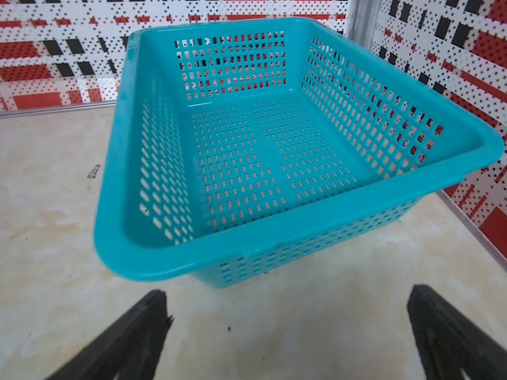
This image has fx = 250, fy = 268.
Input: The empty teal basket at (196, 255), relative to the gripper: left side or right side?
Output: Left
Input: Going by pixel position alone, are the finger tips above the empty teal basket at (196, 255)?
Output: No
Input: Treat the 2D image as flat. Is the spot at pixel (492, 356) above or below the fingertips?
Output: Below
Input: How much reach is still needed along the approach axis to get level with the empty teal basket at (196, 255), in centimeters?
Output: 2.4 cm
